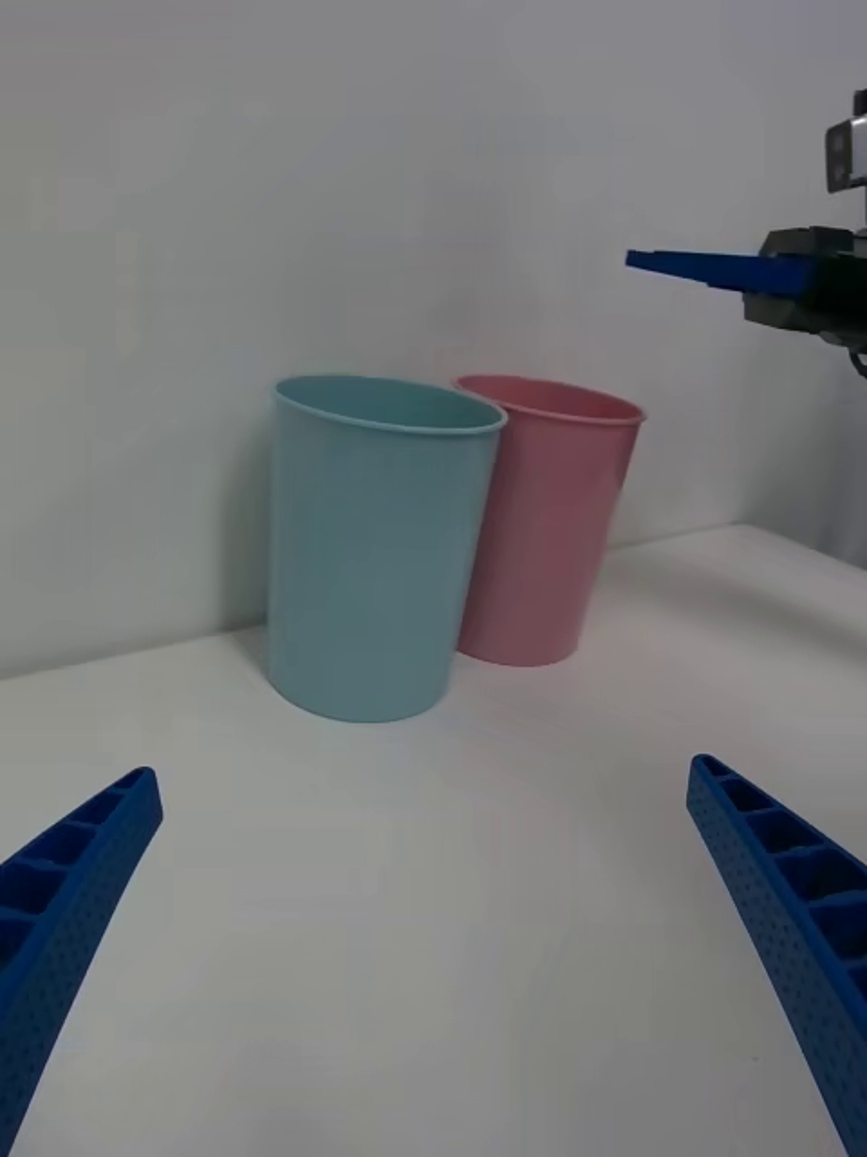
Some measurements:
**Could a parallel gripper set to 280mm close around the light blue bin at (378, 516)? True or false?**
True

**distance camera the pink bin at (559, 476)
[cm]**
53.4cm

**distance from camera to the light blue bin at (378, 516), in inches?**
17.2in

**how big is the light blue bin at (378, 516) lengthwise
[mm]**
264mm

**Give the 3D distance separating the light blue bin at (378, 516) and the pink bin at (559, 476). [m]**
0.166m

